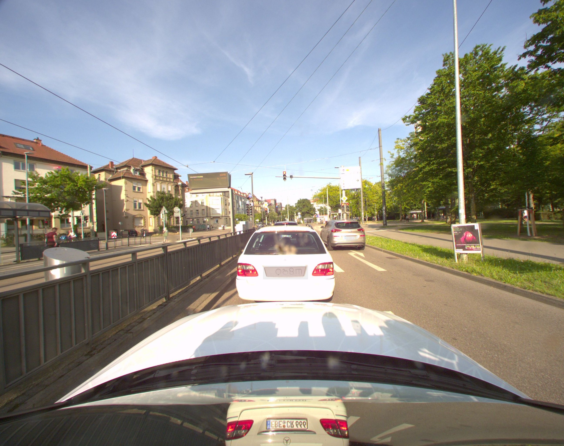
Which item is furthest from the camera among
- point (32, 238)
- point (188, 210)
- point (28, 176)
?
point (188, 210)

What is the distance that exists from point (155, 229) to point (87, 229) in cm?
1199

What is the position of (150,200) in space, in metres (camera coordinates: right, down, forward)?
(-26.39, -4.03, 41.18)

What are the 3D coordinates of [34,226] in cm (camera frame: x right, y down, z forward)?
(-3871, 73, 3249)

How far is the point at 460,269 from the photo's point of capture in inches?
228

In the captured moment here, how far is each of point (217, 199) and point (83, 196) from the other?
4596 cm

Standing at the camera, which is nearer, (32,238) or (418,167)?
(418,167)

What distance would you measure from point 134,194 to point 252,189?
44015 millimetres

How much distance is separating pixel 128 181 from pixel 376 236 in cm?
5043

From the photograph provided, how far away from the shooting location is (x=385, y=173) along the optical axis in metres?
25.0

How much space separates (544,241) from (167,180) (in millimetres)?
58201

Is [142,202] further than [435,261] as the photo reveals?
Yes

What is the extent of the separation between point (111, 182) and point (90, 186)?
2074cm

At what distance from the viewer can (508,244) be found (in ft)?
28.3

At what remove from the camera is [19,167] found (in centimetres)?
3297

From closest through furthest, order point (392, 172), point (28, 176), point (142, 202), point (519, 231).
point (519, 231) → point (392, 172) → point (28, 176) → point (142, 202)

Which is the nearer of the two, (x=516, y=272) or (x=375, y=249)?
(x=516, y=272)

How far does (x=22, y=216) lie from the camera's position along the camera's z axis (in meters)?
9.71

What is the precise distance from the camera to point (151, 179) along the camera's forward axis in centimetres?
4708

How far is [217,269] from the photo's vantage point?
599 centimetres

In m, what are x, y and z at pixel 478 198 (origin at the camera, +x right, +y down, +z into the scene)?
(14.27, -1.70, 15.62)

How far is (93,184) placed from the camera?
3014 centimetres

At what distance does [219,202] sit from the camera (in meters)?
75.5
